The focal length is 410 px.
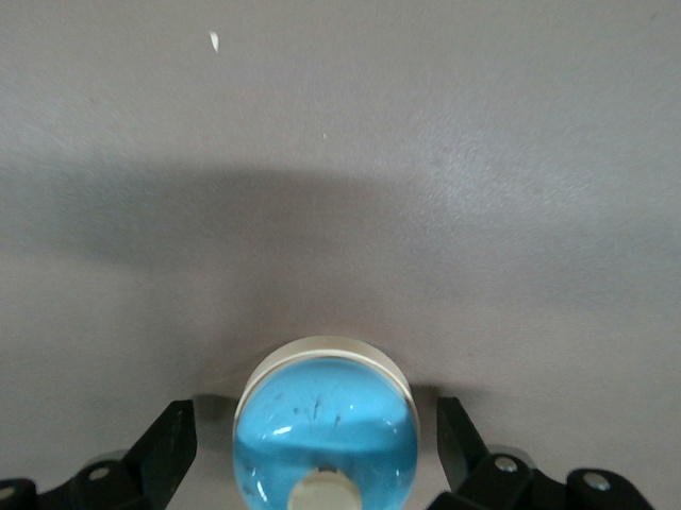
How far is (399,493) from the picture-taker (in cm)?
12.1

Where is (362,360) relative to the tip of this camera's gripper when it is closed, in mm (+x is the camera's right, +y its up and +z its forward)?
(17, 26, -31)

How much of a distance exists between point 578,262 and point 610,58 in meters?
0.068

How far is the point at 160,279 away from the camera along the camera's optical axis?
14.0 centimetres

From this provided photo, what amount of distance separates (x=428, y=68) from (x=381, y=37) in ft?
0.059

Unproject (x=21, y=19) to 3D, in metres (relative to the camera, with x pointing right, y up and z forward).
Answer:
(-0.100, 0.074, 0.128)

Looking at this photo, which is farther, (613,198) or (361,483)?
(613,198)

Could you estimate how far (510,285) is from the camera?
0.144 m

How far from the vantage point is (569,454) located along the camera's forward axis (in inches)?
6.06

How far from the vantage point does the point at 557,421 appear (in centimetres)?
15.2

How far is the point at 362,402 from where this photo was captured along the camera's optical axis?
11.7 cm

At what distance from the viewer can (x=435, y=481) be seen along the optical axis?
0.506 feet

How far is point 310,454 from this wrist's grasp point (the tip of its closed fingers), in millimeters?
52

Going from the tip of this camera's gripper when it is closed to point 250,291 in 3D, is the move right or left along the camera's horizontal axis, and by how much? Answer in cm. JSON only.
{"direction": "left", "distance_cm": 2.1}

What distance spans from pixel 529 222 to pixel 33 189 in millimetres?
167

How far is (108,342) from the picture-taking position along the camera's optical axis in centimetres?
14.3

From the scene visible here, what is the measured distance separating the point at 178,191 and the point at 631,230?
156 mm

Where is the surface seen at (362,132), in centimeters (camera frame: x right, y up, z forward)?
(0.6, 4.1, 13.5)

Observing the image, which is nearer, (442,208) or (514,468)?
(514,468)

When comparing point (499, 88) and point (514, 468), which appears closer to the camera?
point (514, 468)

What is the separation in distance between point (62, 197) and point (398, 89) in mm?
117

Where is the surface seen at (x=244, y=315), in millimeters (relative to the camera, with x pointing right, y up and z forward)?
(-34, -20, 143)

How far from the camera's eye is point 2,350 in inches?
5.61

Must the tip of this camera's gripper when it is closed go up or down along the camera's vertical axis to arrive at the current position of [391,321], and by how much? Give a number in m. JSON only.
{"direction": "up", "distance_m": 0.037}

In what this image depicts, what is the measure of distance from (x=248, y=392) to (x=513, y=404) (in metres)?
0.095
